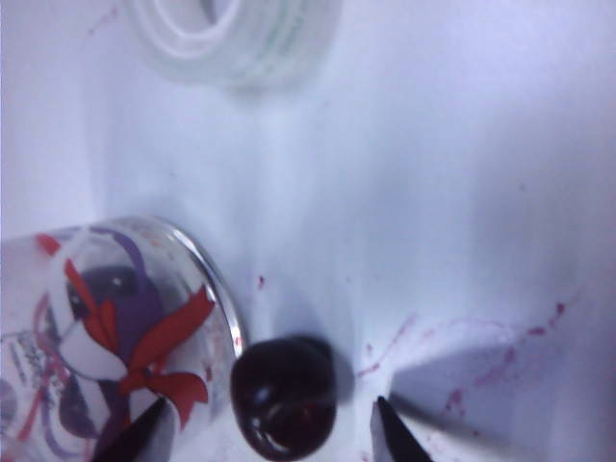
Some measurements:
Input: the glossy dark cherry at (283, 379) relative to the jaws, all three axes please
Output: 0.002m right, 0.002m up, 0.003m forward
